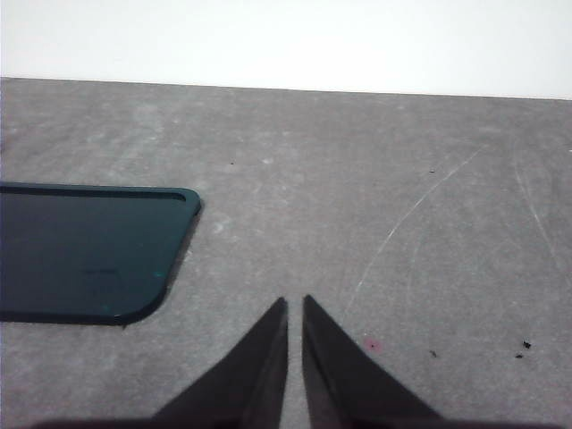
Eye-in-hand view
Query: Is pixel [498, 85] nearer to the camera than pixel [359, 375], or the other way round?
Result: Pixel [359, 375]
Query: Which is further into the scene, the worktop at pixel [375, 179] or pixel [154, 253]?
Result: The worktop at pixel [375, 179]
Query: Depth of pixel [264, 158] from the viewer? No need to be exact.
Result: 18 in
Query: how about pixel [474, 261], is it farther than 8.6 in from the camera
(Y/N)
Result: Y
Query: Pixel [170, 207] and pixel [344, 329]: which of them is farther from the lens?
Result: Pixel [170, 207]
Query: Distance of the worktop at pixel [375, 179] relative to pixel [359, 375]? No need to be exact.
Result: 15 in
